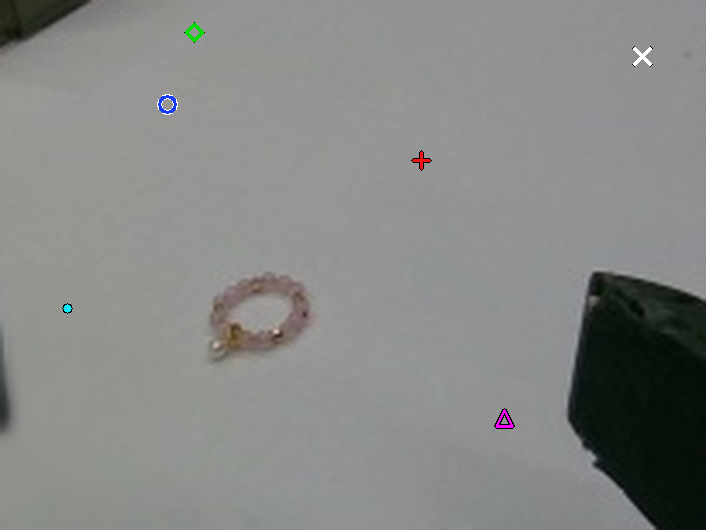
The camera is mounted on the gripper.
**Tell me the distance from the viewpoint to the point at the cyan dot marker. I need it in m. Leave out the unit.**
0.203

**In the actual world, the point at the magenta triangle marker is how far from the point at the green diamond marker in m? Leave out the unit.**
0.262

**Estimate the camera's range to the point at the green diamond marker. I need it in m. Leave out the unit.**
0.360

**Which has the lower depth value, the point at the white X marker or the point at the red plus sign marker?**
point at the red plus sign marker

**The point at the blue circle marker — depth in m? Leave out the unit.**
0.300

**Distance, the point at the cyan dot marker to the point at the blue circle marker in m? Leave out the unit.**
0.125

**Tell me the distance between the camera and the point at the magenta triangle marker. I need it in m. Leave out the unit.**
0.176

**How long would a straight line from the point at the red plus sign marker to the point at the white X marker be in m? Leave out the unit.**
0.120

